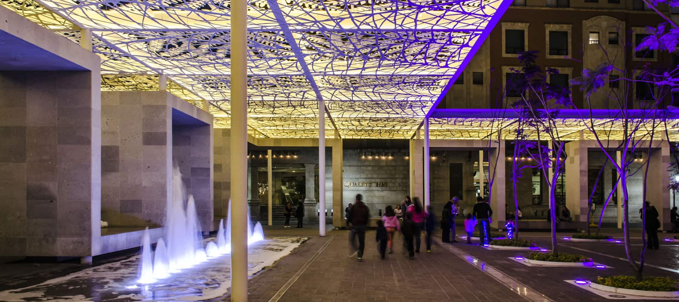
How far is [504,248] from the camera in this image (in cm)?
1642

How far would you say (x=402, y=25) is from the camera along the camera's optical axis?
532 inches

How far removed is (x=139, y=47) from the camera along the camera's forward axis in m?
15.2

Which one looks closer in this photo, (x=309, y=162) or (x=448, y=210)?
(x=448, y=210)

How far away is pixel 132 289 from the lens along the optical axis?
934cm

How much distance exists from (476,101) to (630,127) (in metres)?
12.3

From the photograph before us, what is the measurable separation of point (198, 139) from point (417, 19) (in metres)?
12.0

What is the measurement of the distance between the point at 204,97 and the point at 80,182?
33.6 ft

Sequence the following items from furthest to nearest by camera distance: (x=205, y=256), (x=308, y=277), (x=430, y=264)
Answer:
(x=205, y=256) → (x=430, y=264) → (x=308, y=277)

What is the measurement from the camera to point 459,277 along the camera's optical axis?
34.3 feet

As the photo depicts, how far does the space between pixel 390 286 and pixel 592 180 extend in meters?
33.9

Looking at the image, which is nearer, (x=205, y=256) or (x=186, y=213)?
(x=205, y=256)

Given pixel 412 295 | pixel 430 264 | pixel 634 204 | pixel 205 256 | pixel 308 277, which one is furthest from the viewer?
pixel 634 204

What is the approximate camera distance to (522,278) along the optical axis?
1035 centimetres

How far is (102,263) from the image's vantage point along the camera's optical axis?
13102 mm

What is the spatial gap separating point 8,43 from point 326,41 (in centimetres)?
740

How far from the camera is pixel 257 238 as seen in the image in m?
20.5

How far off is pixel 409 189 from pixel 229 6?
2745 cm

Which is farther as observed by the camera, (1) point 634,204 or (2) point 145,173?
(1) point 634,204

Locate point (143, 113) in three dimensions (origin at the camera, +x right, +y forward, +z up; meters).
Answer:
(-6.09, 17.25, 1.18)

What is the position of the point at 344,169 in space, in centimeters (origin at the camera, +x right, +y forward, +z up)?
(40, 4059, -134)

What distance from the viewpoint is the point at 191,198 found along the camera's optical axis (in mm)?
21000

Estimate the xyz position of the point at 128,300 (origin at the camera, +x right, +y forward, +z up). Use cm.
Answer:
(-314, 827, -223)
